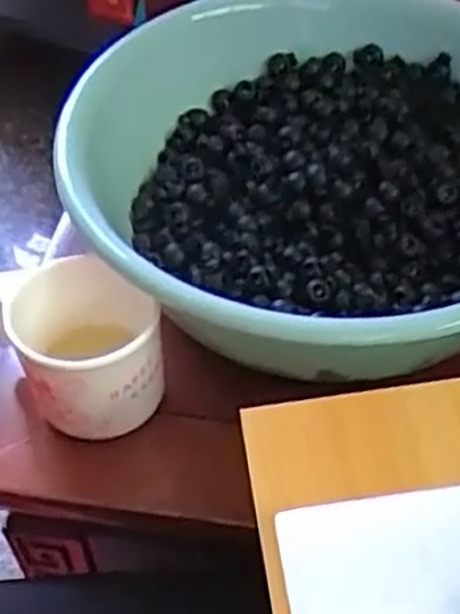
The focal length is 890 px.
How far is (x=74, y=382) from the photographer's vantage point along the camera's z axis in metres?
0.45

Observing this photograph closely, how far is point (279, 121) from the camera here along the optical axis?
2.045ft

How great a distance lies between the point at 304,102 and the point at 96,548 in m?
0.34

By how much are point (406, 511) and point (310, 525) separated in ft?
0.12

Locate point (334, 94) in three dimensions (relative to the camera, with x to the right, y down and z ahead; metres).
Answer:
(0.077, -0.151, 0.664)

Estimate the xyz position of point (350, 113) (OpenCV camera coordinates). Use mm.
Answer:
(87, -136, 651)

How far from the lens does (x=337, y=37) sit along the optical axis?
0.68 metres

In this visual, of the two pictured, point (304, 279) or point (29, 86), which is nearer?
point (304, 279)

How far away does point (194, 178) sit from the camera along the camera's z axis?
22.94 inches

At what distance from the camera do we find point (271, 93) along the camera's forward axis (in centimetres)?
65.6

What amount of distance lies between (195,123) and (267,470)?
0.31 m

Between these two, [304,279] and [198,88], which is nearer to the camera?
[304,279]

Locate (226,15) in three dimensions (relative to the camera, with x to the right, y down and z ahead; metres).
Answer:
(-0.002, -0.206, 0.669)

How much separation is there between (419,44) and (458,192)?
0.478ft

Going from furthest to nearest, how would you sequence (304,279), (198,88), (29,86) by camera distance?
(29,86) > (198,88) > (304,279)

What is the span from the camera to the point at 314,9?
0.67 m

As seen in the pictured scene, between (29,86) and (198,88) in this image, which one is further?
(29,86)

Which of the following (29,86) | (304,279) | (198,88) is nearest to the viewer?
(304,279)

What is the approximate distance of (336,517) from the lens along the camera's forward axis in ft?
1.07

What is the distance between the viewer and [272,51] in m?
0.68

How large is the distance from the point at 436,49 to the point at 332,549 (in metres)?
0.47

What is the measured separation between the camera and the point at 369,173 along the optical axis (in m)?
0.58

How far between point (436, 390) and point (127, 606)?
0.604ft
